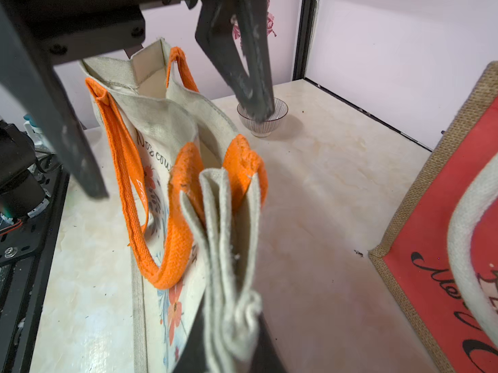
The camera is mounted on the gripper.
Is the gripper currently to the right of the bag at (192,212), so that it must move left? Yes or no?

Yes.

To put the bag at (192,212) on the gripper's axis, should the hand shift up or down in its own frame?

up

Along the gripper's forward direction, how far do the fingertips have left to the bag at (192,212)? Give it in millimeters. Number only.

12

